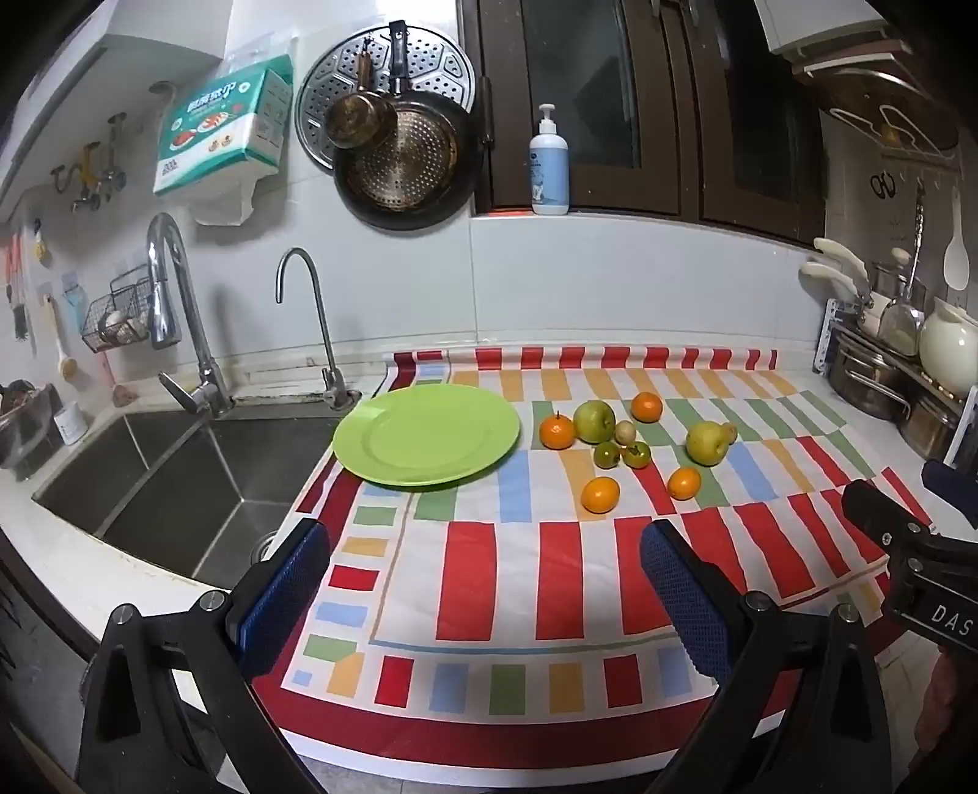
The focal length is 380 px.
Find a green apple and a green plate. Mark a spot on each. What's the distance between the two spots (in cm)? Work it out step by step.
Green apple: at (592, 417), depth ≈ 39.9 cm
Green plate: at (433, 433), depth ≈ 44.7 cm
Offset in the image plane ≈ 18.1 cm
Depth offset = 44.7 - 39.9 = 4.8 cm
Straight-line distance = sqrt(offset in the image plane^2 + depth offset^2) = sqrt(18.1^2 + 4.8^2) = 18.7 cm
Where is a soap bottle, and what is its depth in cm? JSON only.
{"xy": [548, 150], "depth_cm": 45.2}
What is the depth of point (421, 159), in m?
0.427
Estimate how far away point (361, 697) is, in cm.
18.4
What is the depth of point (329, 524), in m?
0.328
